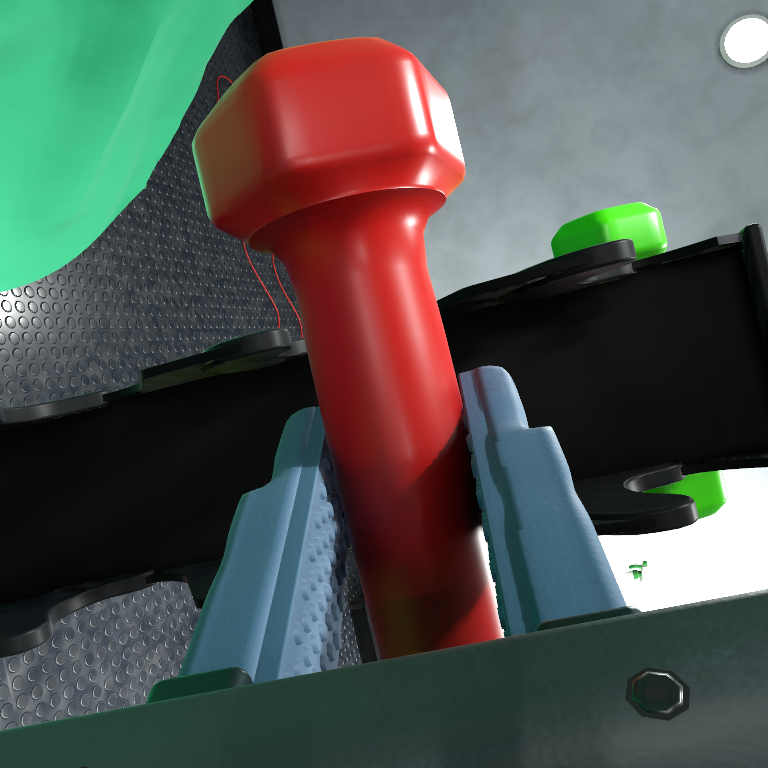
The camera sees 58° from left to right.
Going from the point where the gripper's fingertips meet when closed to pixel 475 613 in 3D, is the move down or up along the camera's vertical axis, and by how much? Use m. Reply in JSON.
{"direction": "down", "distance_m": 0.032}

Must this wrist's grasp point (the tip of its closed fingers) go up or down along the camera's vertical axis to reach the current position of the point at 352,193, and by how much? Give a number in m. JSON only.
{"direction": "up", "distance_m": 0.042}

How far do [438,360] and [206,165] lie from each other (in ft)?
0.184

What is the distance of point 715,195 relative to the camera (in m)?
2.535

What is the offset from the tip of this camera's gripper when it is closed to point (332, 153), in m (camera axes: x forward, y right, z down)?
(-0.039, -0.013, -0.047)

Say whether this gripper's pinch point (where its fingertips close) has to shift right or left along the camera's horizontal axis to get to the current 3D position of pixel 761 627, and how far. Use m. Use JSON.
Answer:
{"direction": "right", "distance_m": 0.027}

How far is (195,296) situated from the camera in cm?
215.0

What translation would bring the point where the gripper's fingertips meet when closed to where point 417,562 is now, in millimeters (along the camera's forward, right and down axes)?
(-29, 1, 22)

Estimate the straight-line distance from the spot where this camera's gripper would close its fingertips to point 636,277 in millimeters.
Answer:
163

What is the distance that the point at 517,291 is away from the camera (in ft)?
0.761

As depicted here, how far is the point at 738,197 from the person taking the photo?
2511 mm

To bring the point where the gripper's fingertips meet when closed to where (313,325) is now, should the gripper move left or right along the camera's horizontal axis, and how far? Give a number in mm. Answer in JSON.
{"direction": "left", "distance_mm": 18}

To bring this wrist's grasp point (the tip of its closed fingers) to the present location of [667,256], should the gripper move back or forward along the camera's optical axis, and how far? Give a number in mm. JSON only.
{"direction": "forward", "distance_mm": 111}

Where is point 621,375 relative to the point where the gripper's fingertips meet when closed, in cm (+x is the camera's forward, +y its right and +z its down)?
(12.4, 9.0, -1.3)

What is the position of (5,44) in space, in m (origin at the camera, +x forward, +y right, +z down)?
(1.171, -0.638, -0.573)

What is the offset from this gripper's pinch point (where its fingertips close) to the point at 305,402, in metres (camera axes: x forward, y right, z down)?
(0.143, -0.038, -0.001)

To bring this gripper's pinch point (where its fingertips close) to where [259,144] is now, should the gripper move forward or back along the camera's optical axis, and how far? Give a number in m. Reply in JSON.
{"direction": "back", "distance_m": 0.038}

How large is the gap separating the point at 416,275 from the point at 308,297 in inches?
0.80

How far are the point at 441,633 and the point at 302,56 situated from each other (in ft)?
0.335

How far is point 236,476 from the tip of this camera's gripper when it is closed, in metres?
0.167
